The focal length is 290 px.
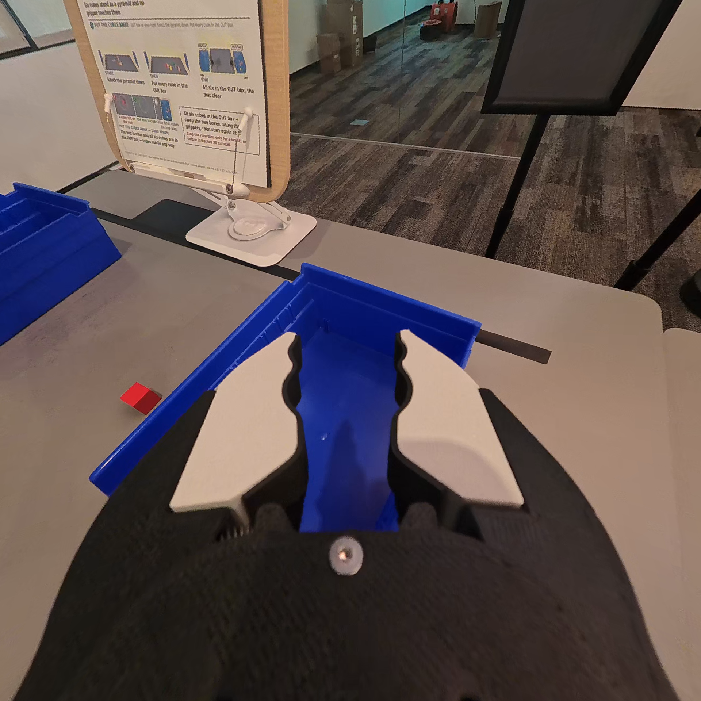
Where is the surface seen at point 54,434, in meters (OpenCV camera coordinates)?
(-0.357, 0.102, 0.355)

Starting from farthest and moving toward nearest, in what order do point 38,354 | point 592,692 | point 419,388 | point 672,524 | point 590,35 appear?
point 590,35 > point 38,354 > point 672,524 > point 419,388 > point 592,692

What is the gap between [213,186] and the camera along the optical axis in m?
0.398

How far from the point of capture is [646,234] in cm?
158.8

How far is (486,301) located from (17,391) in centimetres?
66.1

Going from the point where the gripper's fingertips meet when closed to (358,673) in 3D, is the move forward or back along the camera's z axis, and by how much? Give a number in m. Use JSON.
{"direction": "back", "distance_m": 0.107}

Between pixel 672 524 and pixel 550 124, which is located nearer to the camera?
pixel 672 524

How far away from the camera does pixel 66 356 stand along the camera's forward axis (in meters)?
0.425

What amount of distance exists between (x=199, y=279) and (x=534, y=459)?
0.552m

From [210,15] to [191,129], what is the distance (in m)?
0.117

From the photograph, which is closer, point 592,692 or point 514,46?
point 592,692

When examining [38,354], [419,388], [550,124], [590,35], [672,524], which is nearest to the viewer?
[419,388]

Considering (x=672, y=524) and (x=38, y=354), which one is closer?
(x=672, y=524)

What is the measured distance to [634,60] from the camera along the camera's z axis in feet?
1.656

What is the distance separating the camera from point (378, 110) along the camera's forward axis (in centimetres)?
304.2

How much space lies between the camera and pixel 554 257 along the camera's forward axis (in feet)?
5.031

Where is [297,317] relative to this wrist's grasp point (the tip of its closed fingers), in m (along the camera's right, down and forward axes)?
(-0.066, -0.035, 0.222)

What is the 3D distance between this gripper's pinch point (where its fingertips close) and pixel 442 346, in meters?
0.202

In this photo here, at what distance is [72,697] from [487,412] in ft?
0.301

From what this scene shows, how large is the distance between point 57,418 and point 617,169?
3.037m

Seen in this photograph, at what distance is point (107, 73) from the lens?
1.322 feet

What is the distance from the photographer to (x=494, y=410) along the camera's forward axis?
85 millimetres

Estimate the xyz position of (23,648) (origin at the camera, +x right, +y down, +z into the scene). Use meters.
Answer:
(-0.272, 0.248, 0.245)

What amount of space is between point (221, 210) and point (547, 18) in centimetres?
66.6

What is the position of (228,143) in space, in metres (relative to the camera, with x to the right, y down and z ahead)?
(-0.156, -0.265, 0.376)

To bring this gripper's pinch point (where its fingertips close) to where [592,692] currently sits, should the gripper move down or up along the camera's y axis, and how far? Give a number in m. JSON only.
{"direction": "down", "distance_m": 0.049}

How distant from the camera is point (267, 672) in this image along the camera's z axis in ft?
0.127
